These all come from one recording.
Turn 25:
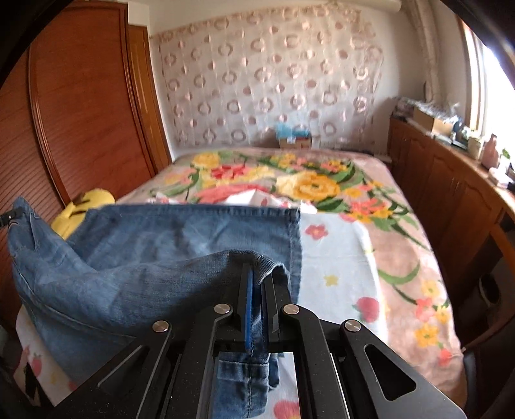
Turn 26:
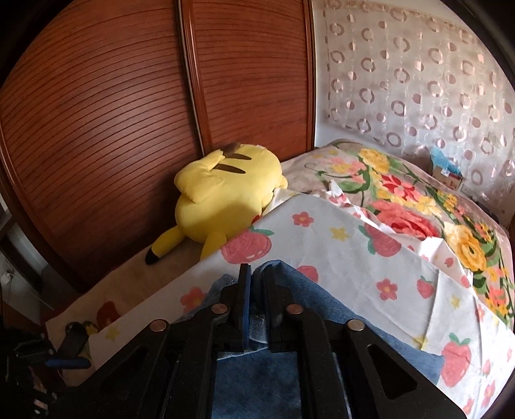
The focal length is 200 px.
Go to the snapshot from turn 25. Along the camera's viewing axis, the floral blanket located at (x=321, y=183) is 0.80 metres out.
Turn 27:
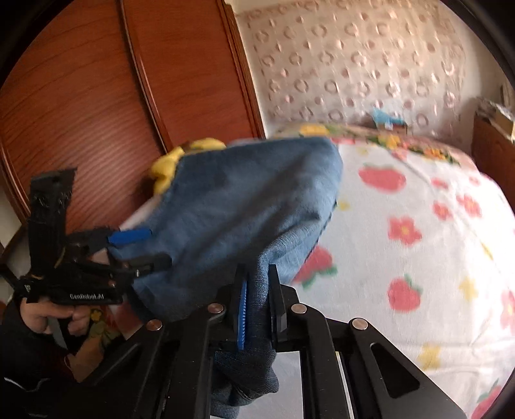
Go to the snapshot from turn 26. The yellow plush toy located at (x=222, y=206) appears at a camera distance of 0.53 metres.
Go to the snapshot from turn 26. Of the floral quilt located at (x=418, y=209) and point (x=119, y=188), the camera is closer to point (x=119, y=188).
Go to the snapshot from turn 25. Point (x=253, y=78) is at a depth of 1.52 metres.
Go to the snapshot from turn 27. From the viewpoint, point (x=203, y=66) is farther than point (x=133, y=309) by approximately 0.66 metres.
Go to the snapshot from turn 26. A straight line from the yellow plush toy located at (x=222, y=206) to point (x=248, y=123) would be 0.44 metres long.
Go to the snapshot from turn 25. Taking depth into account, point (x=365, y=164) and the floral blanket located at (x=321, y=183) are 0.39 metres apart.
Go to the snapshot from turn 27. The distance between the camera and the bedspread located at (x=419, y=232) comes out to 0.17 metres.
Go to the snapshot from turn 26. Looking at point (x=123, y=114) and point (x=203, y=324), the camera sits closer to point (x=203, y=324).
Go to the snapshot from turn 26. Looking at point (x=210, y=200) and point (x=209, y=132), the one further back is point (x=209, y=132).
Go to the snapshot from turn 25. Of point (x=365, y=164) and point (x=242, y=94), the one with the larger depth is point (x=242, y=94).
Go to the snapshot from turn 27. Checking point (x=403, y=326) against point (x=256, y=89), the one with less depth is point (x=403, y=326).
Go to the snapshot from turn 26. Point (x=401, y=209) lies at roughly 0.74 metres from the camera.
